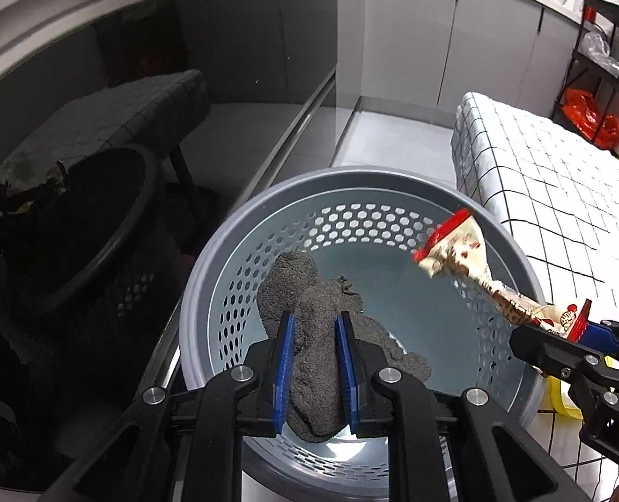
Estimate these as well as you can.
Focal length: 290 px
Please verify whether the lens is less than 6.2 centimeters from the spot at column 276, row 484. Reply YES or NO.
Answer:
NO
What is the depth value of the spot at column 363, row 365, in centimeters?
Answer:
8.8 centimeters
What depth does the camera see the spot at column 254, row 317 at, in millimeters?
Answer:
272 millimeters
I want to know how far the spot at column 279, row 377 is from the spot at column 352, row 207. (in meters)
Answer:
0.214 meters
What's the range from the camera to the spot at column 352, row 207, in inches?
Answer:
10.8 inches
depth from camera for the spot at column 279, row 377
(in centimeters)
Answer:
8.2 centimeters
